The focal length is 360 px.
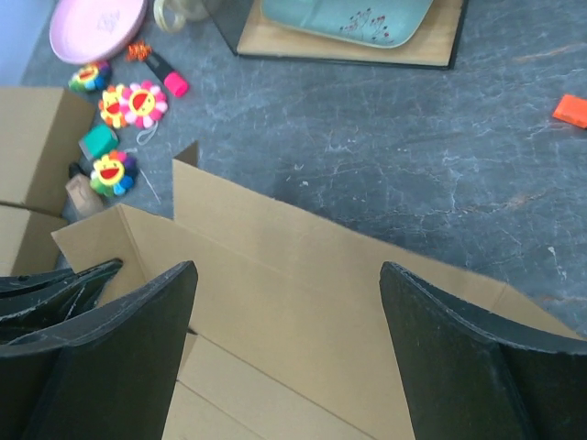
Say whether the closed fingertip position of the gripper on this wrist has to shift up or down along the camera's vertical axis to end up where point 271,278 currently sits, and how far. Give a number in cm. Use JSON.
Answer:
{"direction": "down", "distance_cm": 2.6}

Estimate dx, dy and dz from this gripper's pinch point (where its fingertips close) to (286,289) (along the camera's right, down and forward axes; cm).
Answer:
(-0.2, 3.5, 14.4)

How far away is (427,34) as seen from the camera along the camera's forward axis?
424 mm

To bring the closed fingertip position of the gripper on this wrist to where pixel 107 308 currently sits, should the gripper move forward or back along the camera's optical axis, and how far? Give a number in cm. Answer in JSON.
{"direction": "back", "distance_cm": 5.3}

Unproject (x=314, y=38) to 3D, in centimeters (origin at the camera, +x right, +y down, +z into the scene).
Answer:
(2.9, -23.9, 46.9)

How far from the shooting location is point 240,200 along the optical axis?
0.27 meters

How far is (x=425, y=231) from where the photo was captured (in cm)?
38.6

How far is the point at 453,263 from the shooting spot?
0.37m

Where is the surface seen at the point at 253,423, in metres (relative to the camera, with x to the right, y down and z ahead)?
(-0.041, 0.217, 0.382)

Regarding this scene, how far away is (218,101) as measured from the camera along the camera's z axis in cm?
51.2

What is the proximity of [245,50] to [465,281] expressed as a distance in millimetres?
435

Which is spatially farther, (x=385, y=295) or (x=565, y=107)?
(x=565, y=107)

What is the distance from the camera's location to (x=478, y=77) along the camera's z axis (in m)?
0.41

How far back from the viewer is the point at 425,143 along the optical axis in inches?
16.12

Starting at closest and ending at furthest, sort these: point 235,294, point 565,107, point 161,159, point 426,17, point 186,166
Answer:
1. point 186,166
2. point 235,294
3. point 565,107
4. point 426,17
5. point 161,159

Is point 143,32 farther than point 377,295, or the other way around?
point 143,32

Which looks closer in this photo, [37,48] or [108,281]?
[108,281]

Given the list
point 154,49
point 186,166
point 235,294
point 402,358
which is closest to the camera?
point 402,358

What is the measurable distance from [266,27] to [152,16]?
23.1cm

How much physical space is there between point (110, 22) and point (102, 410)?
2.355 ft

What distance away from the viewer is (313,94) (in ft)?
1.54

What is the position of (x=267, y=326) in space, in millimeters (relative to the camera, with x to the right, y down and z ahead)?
(-23, 99, 336)

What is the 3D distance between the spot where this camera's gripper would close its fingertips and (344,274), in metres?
0.12

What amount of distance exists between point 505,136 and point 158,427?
418mm

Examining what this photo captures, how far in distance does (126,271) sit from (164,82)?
30.5 centimetres

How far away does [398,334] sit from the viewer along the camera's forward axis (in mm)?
126

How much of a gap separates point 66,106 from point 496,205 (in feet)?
1.95
